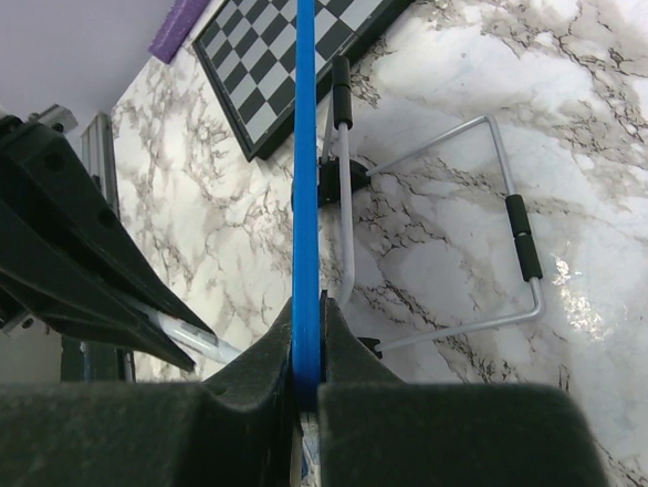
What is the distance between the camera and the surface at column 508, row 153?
Roughly 28.8 cm.

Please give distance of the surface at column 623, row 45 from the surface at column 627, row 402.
Roughly 21.2 cm.

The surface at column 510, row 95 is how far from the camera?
Roughly 30.2 cm.

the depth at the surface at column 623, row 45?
Roughly 26.5 cm.

